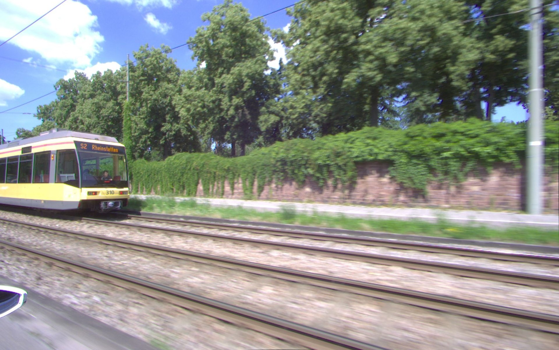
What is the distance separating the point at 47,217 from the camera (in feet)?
37.3

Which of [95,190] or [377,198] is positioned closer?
[95,190]

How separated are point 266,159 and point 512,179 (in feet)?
36.4

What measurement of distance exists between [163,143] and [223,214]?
24.7m

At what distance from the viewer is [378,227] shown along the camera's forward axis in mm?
7740

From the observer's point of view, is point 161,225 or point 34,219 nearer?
point 161,225

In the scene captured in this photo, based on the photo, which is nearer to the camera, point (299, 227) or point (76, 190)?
point (299, 227)

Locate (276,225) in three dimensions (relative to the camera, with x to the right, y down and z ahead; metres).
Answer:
(-0.10, 1.38, 9.05)

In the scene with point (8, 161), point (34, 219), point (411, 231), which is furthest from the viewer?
point (8, 161)

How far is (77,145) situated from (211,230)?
6.44m

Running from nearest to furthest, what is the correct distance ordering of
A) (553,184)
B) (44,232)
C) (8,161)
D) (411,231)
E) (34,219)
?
(411,231) < (44,232) < (553,184) < (34,219) < (8,161)

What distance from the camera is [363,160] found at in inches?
505

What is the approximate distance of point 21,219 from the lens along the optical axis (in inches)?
405

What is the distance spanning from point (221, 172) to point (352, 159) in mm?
9185

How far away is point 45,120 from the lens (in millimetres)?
52206

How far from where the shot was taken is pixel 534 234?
6260 millimetres

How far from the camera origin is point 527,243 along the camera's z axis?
239 inches

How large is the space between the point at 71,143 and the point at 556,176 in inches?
688

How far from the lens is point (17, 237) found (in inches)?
312

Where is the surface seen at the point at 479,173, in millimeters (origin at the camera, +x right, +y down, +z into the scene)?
(7627, -250, 10906)

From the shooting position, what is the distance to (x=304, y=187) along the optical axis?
15179 millimetres

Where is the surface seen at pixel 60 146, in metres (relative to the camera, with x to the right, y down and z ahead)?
(-8.57, -1.27, 11.17)

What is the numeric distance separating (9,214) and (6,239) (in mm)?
7284
